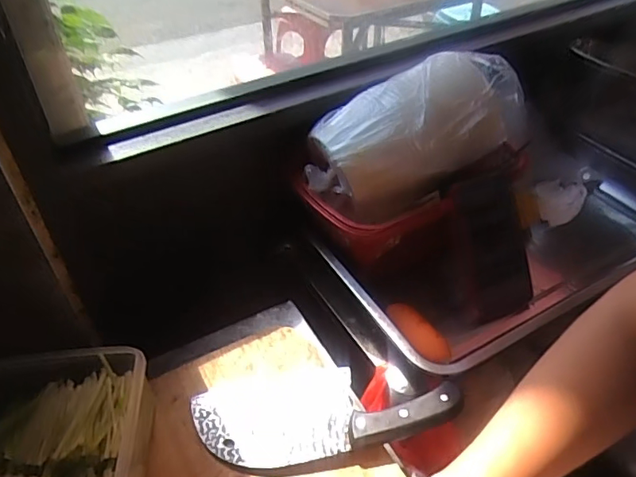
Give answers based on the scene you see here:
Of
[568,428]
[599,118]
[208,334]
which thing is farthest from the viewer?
[599,118]

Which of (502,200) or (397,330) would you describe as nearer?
(397,330)

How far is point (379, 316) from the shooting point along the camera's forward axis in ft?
1.816

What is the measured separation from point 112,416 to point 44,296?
0.495 feet

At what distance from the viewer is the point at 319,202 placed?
1.905 ft

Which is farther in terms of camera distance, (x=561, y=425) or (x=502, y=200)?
(x=502, y=200)

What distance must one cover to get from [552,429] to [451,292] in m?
0.372

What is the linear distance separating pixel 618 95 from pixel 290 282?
528 mm

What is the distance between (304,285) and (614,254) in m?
0.410

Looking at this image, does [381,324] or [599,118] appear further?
[599,118]

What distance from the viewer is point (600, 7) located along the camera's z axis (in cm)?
83.4

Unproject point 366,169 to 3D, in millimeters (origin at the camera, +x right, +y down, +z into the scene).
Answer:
(52, -74, 555)

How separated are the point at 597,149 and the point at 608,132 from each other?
0.031m

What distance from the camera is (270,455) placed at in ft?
1.503

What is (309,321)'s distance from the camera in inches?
24.35

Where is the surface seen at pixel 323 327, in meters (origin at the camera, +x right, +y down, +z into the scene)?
(0.007, 0.104, 0.609)

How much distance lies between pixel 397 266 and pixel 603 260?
0.882 feet

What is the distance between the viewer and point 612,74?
0.713 m

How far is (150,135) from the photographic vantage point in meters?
0.545

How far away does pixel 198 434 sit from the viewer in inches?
18.86

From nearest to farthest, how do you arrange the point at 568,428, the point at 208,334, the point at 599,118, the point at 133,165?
the point at 568,428 → the point at 133,165 → the point at 208,334 → the point at 599,118

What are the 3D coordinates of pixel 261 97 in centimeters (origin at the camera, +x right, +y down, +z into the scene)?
(-6.4, -16.2, 59.7)

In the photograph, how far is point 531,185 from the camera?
0.775m
